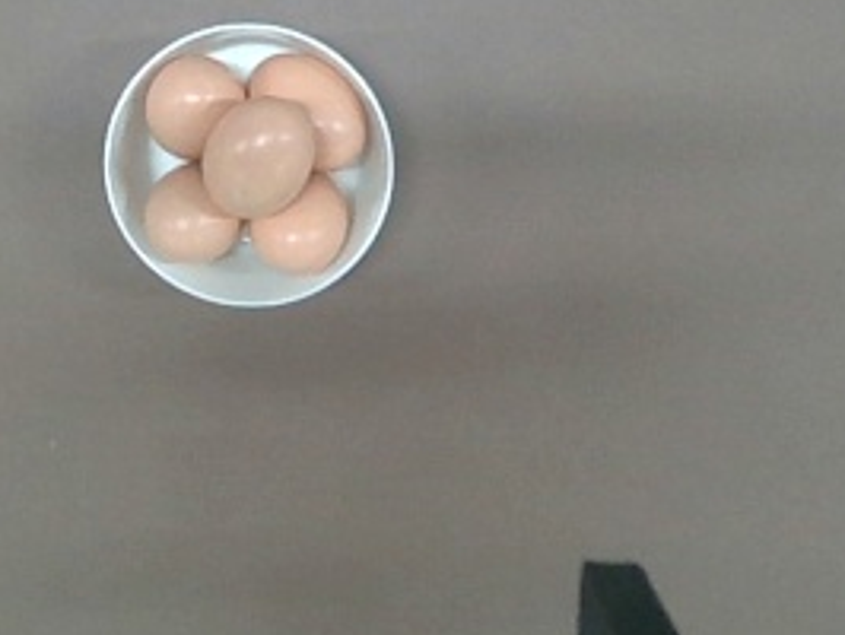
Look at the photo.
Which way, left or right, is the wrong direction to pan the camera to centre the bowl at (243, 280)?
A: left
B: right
B
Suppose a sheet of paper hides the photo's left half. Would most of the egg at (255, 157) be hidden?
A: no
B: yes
B
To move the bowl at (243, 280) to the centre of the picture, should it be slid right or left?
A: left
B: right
B
